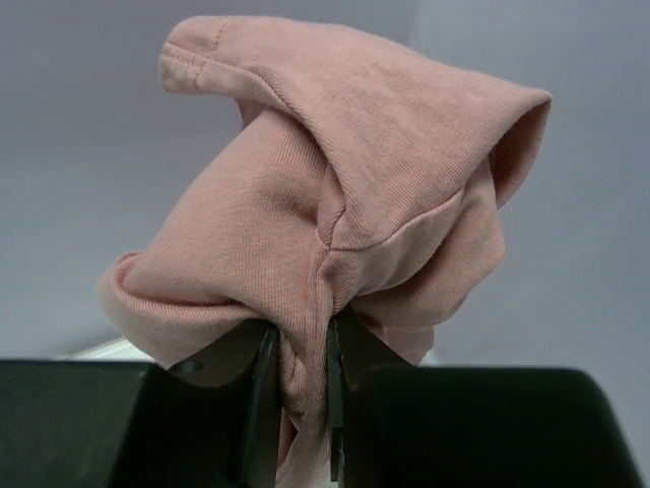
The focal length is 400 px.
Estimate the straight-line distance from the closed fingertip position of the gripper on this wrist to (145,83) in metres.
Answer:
0.24

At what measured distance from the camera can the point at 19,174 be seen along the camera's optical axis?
0.30 meters

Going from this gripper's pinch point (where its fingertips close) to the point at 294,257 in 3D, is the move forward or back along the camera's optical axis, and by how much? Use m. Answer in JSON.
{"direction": "back", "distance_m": 0.049}

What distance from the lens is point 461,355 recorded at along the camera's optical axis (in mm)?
453

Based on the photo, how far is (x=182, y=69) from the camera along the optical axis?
122mm

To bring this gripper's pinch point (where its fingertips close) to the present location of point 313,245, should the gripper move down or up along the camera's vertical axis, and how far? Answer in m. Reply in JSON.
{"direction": "up", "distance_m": 0.018}

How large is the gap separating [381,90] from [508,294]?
31.3 cm

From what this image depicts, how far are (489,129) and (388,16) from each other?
0.30 m

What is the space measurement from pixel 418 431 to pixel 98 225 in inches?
16.27

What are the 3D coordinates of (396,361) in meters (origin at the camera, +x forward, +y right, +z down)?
(0.079, 0.014, 0.022)

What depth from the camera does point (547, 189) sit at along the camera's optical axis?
30.0cm

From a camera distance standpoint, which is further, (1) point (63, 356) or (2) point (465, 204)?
(1) point (63, 356)

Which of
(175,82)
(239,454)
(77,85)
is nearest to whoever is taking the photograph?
(239,454)

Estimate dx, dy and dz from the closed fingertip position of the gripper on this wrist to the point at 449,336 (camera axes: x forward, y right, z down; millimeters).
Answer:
(314, 151, 84)

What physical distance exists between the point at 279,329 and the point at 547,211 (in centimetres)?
28.0

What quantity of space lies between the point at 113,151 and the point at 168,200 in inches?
3.12

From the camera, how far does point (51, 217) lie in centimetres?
34.5

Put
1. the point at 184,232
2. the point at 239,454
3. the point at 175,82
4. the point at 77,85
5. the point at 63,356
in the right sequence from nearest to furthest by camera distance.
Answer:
the point at 239,454 → the point at 184,232 → the point at 175,82 → the point at 77,85 → the point at 63,356

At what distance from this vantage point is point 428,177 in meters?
0.10

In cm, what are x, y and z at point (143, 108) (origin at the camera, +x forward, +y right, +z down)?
(30.8, -14.2, -11.1)

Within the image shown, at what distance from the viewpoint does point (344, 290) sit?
0.342 ft

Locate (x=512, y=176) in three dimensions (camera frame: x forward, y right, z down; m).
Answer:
(0.137, 0.065, -0.026)

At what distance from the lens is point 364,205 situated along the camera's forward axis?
3.91 inches

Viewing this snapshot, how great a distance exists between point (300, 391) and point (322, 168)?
0.06 meters

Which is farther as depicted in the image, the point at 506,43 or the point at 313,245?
the point at 506,43

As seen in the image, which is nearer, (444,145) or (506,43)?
(444,145)

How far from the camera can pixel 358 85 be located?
10.6cm
